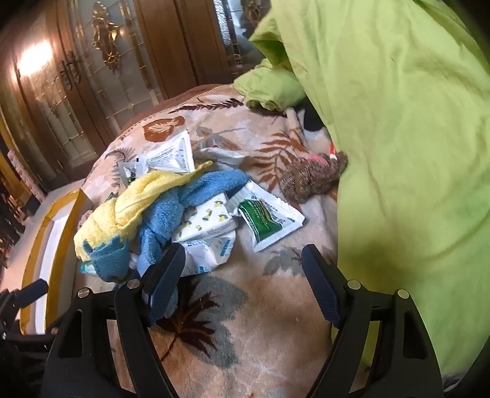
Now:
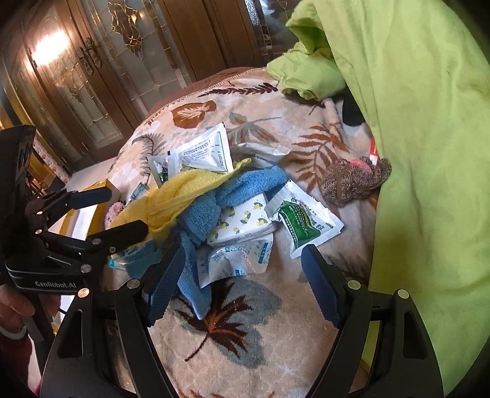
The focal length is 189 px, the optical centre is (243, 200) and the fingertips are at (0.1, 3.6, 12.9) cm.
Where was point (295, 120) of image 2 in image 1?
[258, 130]
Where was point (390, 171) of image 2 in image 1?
[347, 162]
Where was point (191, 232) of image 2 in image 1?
[155, 229]
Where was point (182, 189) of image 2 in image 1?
[147, 187]
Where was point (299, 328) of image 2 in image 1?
[270, 321]
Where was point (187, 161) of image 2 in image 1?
[153, 165]
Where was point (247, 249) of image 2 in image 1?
[209, 243]
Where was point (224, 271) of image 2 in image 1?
[188, 268]
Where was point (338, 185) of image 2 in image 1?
[296, 180]
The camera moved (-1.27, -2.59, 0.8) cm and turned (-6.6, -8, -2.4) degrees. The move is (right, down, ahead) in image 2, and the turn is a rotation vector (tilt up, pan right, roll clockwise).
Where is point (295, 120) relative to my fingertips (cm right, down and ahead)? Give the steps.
In image 1: (258, 130)
Lens distortion: too large to triangulate
Depth ≈ 30.7 cm
Right of the camera ≈ 9.4 cm
Down from the camera ≈ -14.2 cm
Offset = (right, down, depth) - fingertips = (9.4, -14.2, 30.7) - (0.1, 3.6, 12.9) = (9.3, -17.8, 17.8) cm
Between the fingers? no
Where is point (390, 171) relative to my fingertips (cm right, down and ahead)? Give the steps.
In image 1: (347, 162)
Lens distortion: significant, but it mostly cancels in the depth
Corrected for the turn = (347, 162) rotated by (6.6, 8, 2.4) degrees = (391, 139)
Shift in y = 139 - 171 = -32 px
Pixels from centre = 139 - 200 = -61 px
Depth = (focal length × move down - pixels from centre × move ahead) / shift = (189 × (-2.59) - (-61) × 0.8) / (-32) = (-489.51 - (-48.8)) / (-32) = -440.71 / (-32) = 13.8 cm
Right of the camera ≈ 14.0 cm
Down from the camera ≈ -2.7 cm
Offset = (right, down, depth) - fingertips = (14.0, -2.7, 13.8) - (0.1, 3.6, 12.9) = (13.9, -6.3, 0.9) cm
Between the fingers? no
